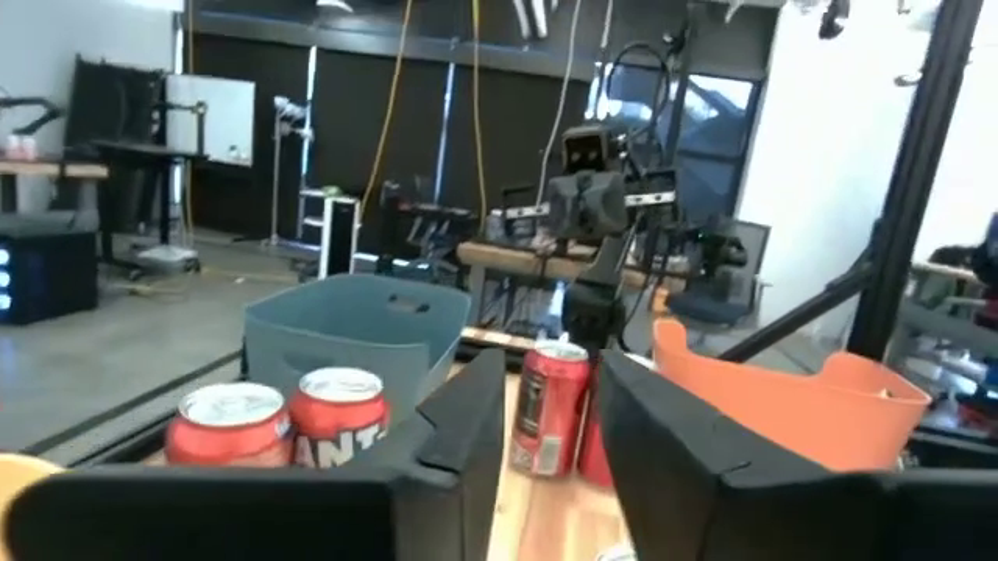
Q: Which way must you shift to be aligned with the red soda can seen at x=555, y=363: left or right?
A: right
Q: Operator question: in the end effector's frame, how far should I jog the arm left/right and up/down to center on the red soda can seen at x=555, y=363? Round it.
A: right 0.04 m, down 0.17 m
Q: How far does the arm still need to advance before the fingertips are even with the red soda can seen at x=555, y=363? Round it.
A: 0.31 m
